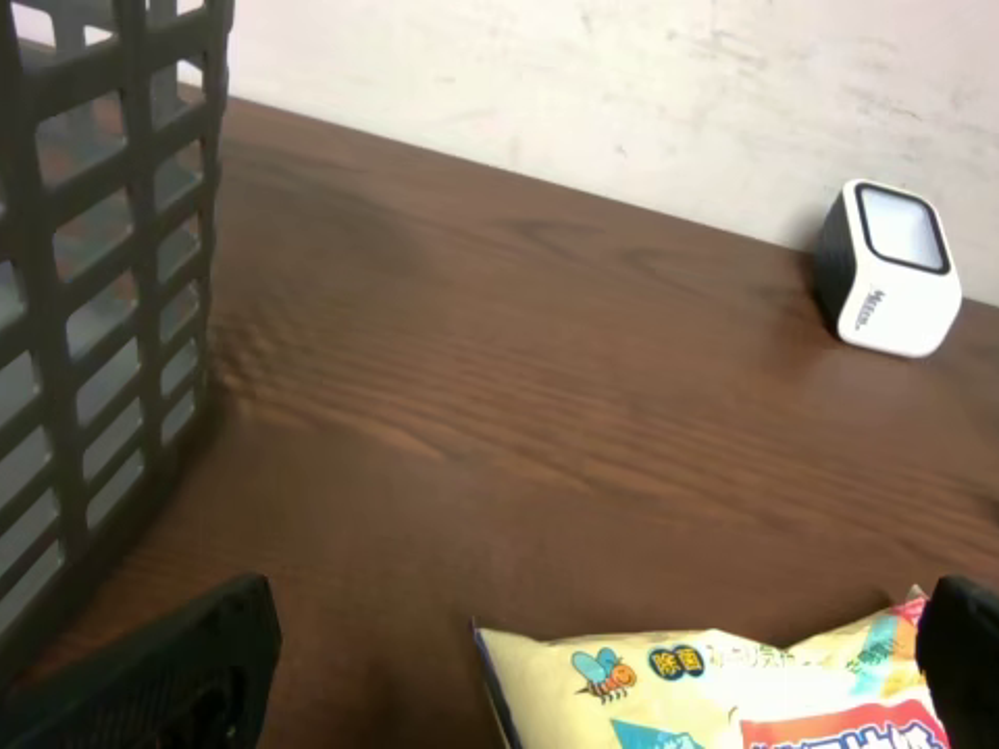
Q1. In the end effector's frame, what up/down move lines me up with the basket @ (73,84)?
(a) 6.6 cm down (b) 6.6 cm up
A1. (b) 6.6 cm up

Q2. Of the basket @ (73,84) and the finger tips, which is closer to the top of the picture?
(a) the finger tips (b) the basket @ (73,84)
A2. (b) the basket @ (73,84)

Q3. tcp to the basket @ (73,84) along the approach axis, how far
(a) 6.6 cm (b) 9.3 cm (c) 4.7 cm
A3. (a) 6.6 cm

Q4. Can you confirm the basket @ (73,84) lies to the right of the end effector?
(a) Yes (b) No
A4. (b) No

